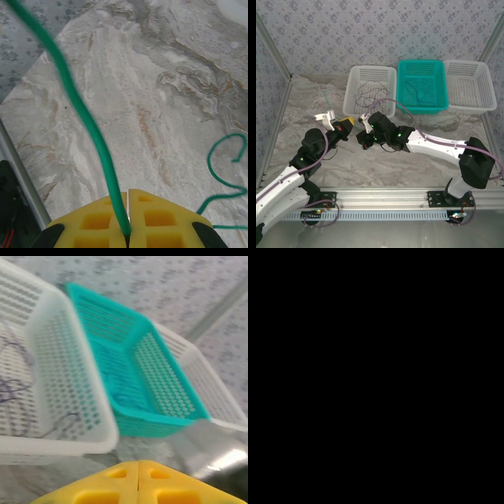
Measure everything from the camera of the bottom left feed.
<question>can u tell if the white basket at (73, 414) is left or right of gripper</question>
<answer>Left.</answer>
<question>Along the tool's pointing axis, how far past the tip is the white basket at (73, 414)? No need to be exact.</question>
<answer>About 25 cm.</answer>
